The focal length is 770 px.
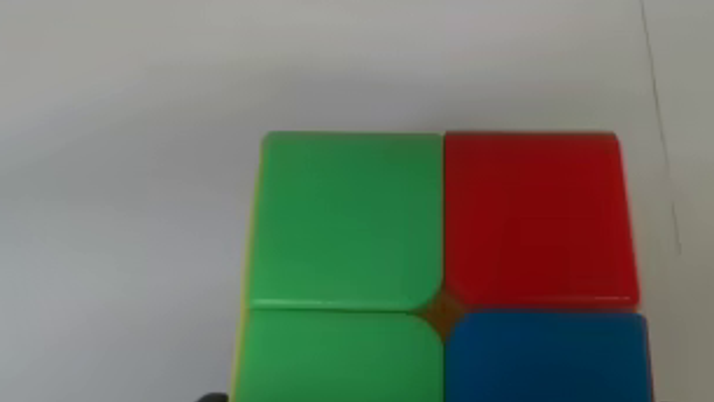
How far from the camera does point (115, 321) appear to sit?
0.175 meters

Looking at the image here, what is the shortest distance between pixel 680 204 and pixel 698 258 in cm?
1.5

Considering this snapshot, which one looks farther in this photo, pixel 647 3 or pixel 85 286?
pixel 647 3

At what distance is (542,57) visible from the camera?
213mm

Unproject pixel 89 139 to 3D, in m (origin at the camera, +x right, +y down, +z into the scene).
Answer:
(-0.064, -0.015, 0.193)

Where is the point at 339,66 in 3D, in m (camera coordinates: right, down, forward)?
(-0.004, -0.036, 0.207)

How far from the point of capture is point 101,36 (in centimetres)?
20.5

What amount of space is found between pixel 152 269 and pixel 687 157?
14.2 cm

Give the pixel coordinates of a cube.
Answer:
[446, 340]

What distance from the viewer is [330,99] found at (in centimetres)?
20.2

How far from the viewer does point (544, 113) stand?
8.06 inches

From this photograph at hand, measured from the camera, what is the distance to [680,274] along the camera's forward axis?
7.38 inches

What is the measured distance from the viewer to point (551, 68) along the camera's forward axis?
21.1 centimetres

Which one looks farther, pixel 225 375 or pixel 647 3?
pixel 647 3

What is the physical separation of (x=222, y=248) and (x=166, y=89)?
0.151 ft

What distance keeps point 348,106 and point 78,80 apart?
68 millimetres

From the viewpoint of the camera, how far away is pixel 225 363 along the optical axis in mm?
172

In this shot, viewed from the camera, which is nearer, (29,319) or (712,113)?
(29,319)
